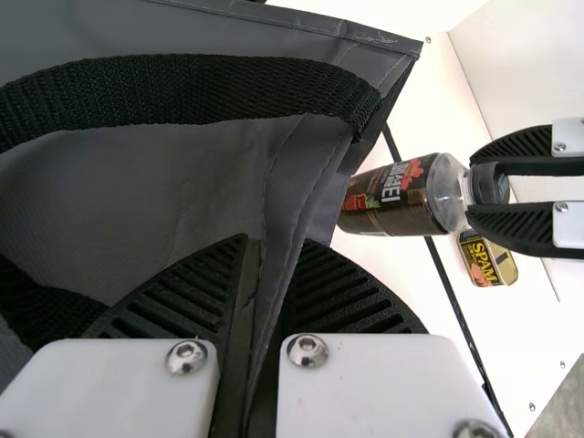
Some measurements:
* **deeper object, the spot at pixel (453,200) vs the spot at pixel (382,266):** The spot at pixel (382,266).
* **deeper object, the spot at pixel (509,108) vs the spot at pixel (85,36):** The spot at pixel (509,108).
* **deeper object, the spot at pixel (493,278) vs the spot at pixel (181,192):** The spot at pixel (493,278).
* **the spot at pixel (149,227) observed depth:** 22.5 cm.
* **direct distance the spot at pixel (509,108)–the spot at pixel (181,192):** 70.5 cm.
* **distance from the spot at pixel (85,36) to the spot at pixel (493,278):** 60.5 cm.
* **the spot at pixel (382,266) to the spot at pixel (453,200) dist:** 23.0 cm.
